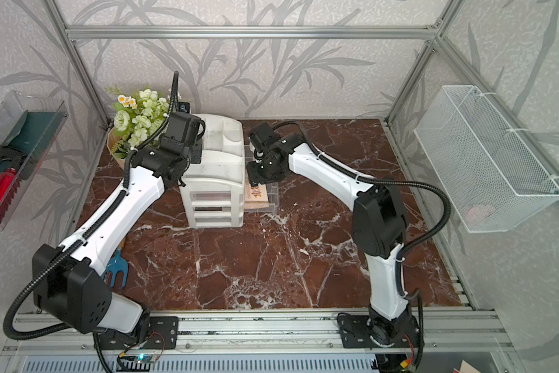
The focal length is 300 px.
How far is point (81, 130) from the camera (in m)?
1.104
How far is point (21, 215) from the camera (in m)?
0.808
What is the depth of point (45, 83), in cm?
90.3
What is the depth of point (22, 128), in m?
0.737
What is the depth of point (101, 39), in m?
0.999
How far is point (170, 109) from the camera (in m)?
0.602
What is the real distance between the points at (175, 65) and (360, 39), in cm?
65.0
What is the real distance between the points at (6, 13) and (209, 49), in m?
0.562
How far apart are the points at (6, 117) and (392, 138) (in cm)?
130.1
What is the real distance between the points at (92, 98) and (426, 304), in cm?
126.6
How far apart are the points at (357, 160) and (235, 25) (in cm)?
65.0
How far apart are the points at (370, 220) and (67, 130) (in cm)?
96.3
